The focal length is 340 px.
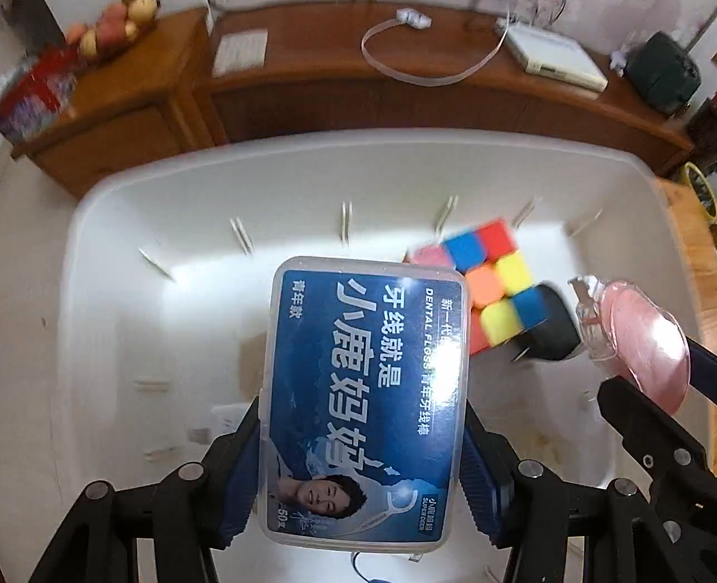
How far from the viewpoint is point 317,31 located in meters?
0.681

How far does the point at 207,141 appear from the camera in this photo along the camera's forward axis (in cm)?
76.2

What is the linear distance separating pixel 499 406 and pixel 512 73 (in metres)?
0.856

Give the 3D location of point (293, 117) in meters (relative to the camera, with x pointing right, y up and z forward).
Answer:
(-0.164, 0.448, 0.791)

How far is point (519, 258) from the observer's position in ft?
0.486

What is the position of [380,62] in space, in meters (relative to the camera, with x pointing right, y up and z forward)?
(0.050, 0.519, 0.647)

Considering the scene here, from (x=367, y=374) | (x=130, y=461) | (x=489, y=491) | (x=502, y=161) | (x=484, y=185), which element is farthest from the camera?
(x=484, y=185)

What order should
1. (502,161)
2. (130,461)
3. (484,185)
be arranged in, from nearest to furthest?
(130,461) < (502,161) < (484,185)

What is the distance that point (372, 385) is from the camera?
0.086m

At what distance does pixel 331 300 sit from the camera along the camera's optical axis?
0.091m

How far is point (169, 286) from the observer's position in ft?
0.607

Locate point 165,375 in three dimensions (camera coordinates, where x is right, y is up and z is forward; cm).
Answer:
(-11.0, -4.6, 16.8)

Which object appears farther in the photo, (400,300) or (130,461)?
(130,461)

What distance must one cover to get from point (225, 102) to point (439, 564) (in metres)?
0.900

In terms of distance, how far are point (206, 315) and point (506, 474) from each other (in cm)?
17.2

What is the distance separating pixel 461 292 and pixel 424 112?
85.9 cm

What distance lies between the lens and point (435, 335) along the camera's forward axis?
9.0cm

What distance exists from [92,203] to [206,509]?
0.424 feet

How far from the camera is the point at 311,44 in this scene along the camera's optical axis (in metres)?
0.660

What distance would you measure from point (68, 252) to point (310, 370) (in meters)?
0.112

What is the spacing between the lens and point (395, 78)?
2.222 feet

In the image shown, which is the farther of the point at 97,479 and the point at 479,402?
the point at 479,402

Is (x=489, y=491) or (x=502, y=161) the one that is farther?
(x=502, y=161)
